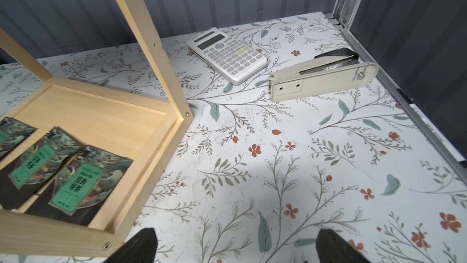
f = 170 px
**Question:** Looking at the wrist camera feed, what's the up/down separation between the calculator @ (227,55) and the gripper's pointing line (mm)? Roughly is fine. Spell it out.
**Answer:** up seventy-five millimetres

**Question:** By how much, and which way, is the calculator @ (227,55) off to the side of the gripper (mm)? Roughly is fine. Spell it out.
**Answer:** left twenty-three millimetres

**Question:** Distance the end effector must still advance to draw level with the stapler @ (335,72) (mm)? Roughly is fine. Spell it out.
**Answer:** two hundred nine millimetres

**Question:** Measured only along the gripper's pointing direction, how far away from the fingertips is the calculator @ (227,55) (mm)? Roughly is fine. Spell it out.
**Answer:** two hundred ninety-four millimetres

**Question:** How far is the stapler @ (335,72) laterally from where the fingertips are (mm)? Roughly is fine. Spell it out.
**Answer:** right one hundred forty-two millimetres

